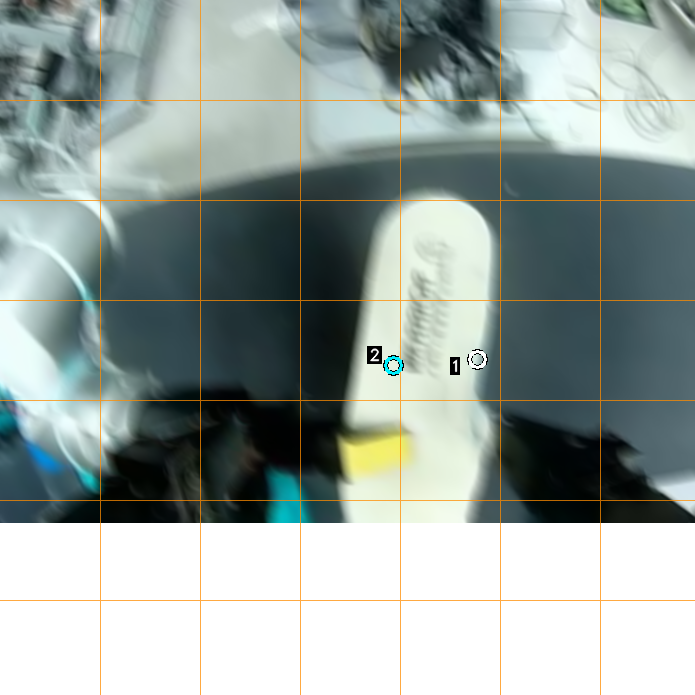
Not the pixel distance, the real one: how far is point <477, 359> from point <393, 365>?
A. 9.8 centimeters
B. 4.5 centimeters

B

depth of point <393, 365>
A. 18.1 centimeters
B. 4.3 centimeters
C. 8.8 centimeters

A

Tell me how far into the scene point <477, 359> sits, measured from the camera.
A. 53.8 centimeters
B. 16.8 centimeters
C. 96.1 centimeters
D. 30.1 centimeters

B

